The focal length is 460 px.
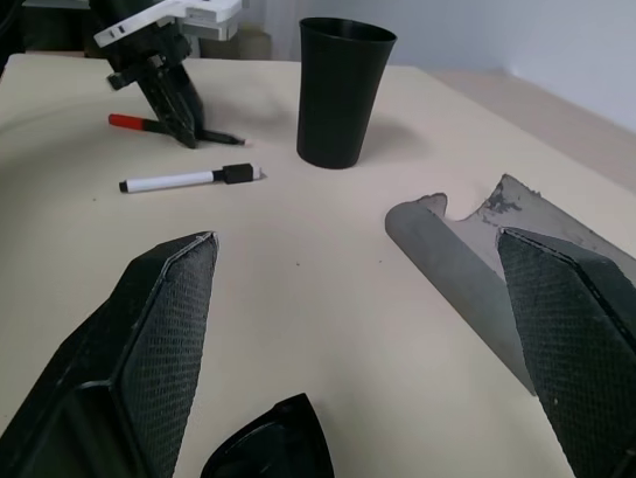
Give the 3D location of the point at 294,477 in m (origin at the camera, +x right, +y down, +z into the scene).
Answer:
(-0.009, 0.090, 0.176)

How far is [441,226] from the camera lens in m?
0.317

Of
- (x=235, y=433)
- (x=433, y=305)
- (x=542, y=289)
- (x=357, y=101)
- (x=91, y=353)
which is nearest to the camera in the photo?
(x=91, y=353)

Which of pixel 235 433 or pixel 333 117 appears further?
pixel 333 117

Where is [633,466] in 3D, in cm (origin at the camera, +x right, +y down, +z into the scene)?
(4.2, 3.0, 6.3)

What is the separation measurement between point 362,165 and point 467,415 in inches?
10.46

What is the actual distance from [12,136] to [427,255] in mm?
365

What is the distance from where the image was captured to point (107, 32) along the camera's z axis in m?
0.343

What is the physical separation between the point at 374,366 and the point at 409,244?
0.101 meters

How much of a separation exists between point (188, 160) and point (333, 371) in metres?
0.244

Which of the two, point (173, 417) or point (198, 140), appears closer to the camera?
point (173, 417)

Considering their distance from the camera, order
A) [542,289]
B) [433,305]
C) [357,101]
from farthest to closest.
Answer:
[357,101] → [433,305] → [542,289]

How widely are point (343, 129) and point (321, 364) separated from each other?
223 millimetres

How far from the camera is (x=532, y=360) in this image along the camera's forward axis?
0.285ft

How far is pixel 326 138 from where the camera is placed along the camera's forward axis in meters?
0.401

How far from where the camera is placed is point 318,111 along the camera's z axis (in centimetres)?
38.7

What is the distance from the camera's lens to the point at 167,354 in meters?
0.072

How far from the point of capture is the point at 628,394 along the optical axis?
0.062m

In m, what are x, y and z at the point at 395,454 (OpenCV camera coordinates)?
(0.035, 0.097, 0.210)

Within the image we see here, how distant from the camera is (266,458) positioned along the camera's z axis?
0.594ft

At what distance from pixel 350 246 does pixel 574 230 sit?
17.6cm

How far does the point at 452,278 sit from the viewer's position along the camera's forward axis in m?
0.288

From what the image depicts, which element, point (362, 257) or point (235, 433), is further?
point (362, 257)
